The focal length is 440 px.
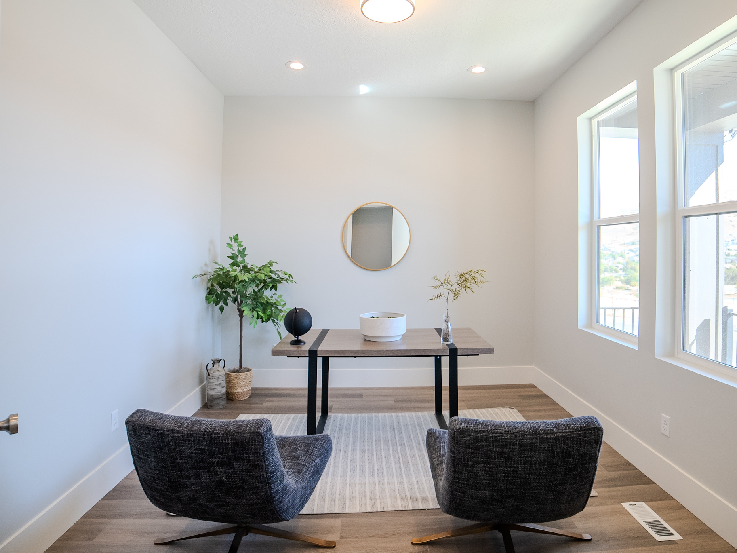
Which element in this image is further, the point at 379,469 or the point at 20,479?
the point at 379,469

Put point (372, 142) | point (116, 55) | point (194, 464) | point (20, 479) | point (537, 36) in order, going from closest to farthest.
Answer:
1. point (194, 464)
2. point (20, 479)
3. point (116, 55)
4. point (537, 36)
5. point (372, 142)

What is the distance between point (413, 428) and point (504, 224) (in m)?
2.16

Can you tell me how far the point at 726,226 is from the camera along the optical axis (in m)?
2.08

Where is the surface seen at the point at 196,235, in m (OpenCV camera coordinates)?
(-1.39, -0.33, 3.64)

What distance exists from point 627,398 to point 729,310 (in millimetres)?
889

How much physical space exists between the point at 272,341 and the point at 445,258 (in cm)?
184

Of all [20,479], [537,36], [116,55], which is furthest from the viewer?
[537,36]

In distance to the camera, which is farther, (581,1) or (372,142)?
(372,142)

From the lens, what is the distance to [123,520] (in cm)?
214

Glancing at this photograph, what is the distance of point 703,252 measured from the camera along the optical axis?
2222 millimetres

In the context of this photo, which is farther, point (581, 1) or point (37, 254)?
point (581, 1)

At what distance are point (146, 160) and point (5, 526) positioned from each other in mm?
1982

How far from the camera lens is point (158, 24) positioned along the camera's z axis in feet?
9.66

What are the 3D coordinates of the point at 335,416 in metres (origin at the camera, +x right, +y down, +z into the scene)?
(-0.25, 1.09, 3.47)

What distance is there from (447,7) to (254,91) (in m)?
2.09

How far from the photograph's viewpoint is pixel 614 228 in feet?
10.1

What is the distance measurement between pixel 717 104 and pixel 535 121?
2168 mm

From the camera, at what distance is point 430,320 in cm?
424

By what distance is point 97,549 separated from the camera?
6.30ft

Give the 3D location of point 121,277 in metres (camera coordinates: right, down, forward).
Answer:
(-1.39, 0.01, 2.55)

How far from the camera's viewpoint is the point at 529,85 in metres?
3.85

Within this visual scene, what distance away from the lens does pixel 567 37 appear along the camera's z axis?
2.97 m
